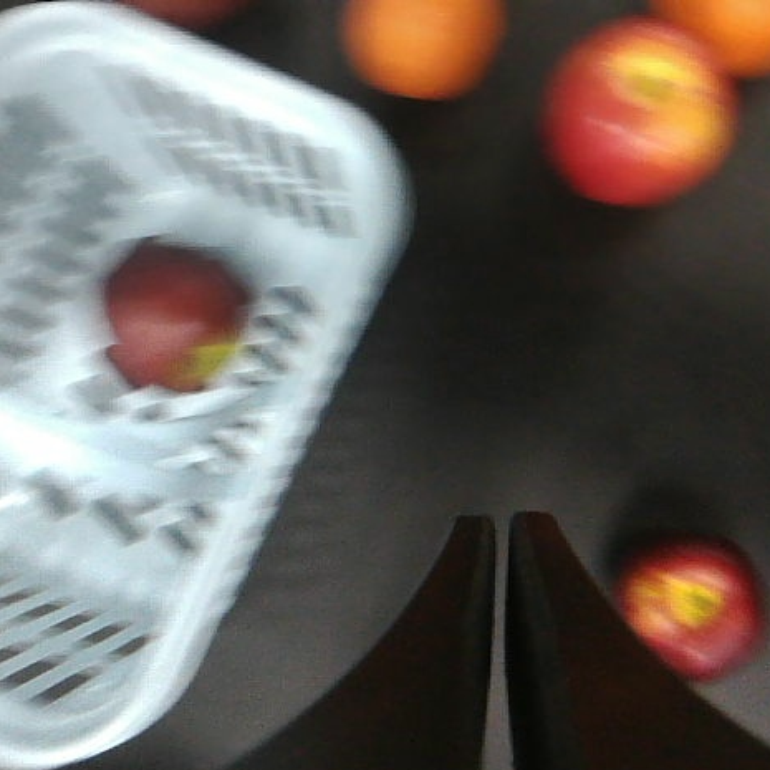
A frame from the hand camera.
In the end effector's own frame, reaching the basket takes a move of 2.9 in to the left, 0.7 in up and 10.6 in forward.
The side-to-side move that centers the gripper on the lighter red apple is 2.6 in to the right.
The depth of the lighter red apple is 14.7 in.
